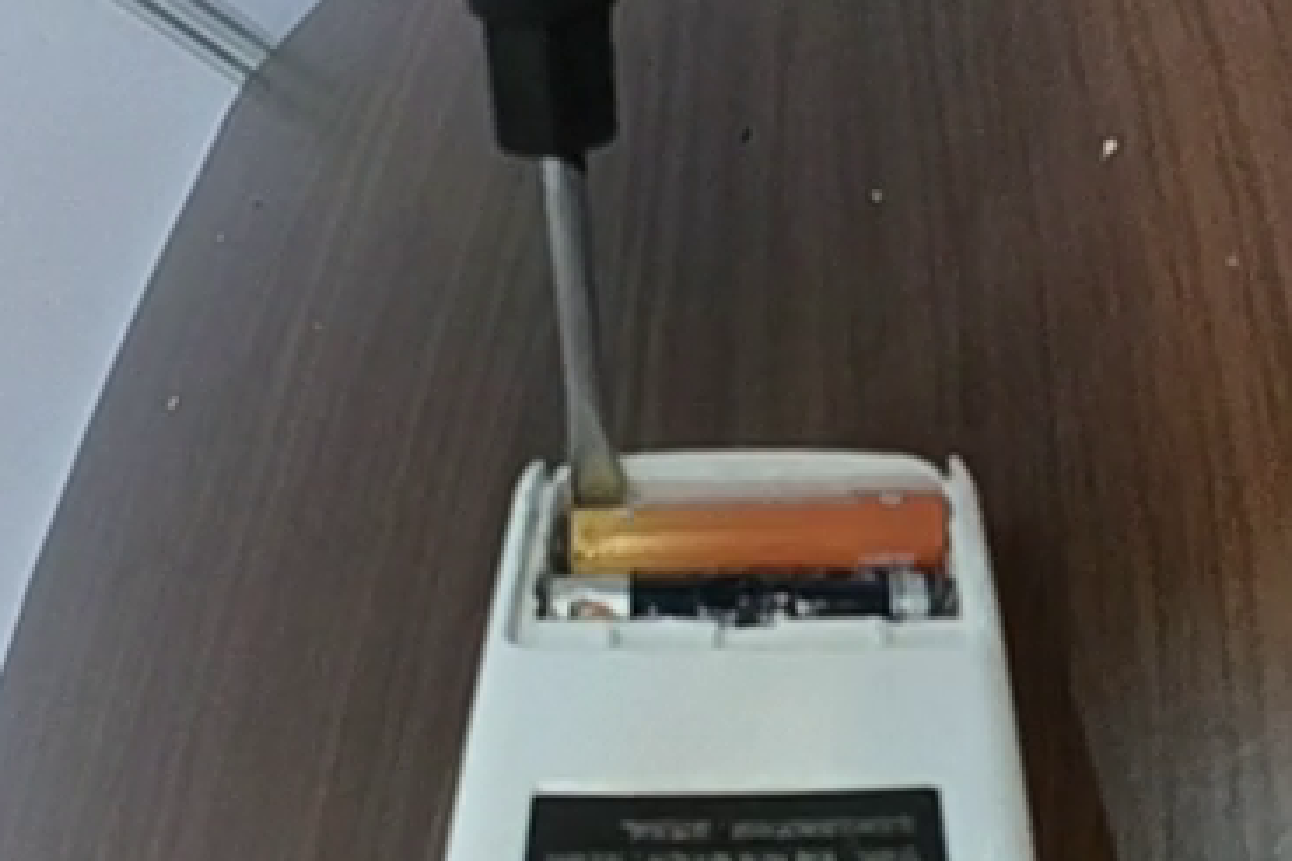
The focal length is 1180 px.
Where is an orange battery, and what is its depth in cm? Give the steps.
Location: (880, 526)
Endpoints: (568, 540), (946, 529)
Size in the image = sqrt((946 - 568)**2 + (540 - 529)**2) = 378 px
True size ~ 4.2 cm
Distance from the camera = focal length * true size / size in the image = 1180 * 4.2 / 378 = 13.1 cm
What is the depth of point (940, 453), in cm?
15.2
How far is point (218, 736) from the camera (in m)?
0.273
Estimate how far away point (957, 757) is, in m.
0.105
